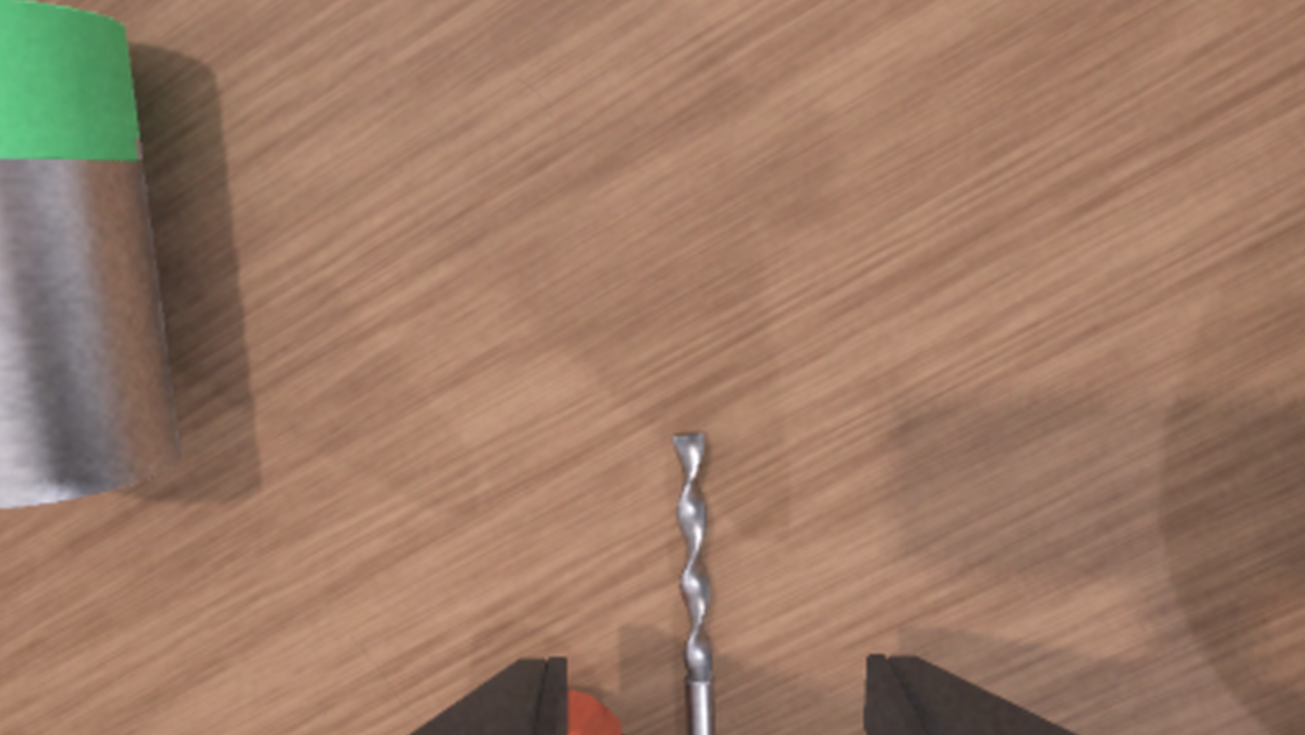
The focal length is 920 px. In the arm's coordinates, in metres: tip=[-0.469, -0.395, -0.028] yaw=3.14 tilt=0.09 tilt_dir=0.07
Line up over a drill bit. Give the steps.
Drill bit: at (697, 655)
Where the gripper would land: (717, 604)
Offset right in the picture ≈ -0.003 m
Offset up in the picture ≈ -0.007 m
Picture right, in the arm's axes = (cos(yaw), sin(yaw)) = (cos(3.14), sin(3.14)) = (-1.000, 0.002)
Picture up, in the arm's axes = (-sin(yaw), cos(yaw)) = (-0.002, -1.000)
Move = offset right · picture right + offset up · picture up = -0.003 · (-1.000, 0.002) + (-0.007) · (-0.002, -1.000) = (0.003, 0.007) m
Target = tip + move = (-0.469, -0.395) + (0.003, 0.007) = (-0.466, -0.388) m
Distance to move = √(0.003² + 0.007²) = 0.008 m
Lined up before the move (within 0.02 m)? 0.008 < 0.02, so yes
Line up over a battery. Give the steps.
Battery: at (34, 261)
Where the gripper would land: (717, 604)
Offset right in the picture ≈ -0.084 m
Offset up in the picture ≈ 0.056 m
Picture right, in the arm's axes = (cos(yaw), sin(yaw)) = (cos(3.14), sin(3.14)) = (-1.000, 0.002)
Picture up, in the arm's axes = (-sin(yaw), cos(yaw)) = (-0.002, -1.000)
Move = offset right · picture right + offset up · picture up = -0.084 · (-1.000, 0.002) + 0.056 · (-0.002, -1.000) = (0.084, -0.056) m
Target = tip + move = (-0.469, -0.395) + (0.084, -0.056) = (-0.385, -0.451) m
Distance to move = √(0.084² + (-0.056)²) = 0.101 m
Lined up before the move (within 0.02 m)? 0.101 ≥ 0.02, so no
